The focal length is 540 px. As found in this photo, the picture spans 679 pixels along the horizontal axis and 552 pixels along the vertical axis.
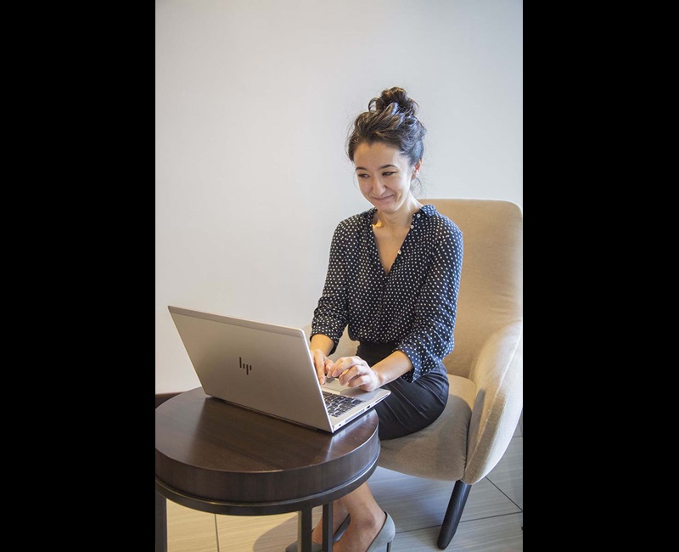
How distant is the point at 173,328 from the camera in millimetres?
2170

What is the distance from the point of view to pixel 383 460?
1.34 metres

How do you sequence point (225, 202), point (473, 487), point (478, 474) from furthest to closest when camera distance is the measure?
1. point (225, 202)
2. point (473, 487)
3. point (478, 474)

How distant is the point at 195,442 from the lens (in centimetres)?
97

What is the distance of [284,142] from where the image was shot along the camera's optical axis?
7.18 feet

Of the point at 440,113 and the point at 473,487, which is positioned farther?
the point at 440,113

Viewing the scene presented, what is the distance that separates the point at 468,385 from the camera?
159 centimetres

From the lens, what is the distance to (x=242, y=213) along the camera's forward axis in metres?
2.18

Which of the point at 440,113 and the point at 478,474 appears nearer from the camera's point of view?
the point at 478,474

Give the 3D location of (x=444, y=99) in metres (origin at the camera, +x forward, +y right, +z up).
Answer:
(2.38, 0.47, 0.78)

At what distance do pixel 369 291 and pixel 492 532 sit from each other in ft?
2.57

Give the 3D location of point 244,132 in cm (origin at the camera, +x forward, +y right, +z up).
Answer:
(214, -38, 57)

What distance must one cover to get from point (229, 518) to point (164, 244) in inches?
41.0

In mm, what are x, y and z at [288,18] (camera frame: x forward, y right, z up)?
(2109, -199, 1014)

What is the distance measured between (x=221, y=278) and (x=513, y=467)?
1.34 meters

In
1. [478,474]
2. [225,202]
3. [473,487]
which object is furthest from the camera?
[225,202]

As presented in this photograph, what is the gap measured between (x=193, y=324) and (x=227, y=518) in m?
0.89

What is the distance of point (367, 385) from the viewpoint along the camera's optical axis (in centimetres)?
116

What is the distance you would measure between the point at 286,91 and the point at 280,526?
1593 millimetres

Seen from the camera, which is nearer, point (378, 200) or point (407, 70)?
point (378, 200)

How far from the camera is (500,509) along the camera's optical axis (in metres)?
1.68

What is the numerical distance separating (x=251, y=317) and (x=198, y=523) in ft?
2.88

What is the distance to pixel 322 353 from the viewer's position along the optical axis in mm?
1295
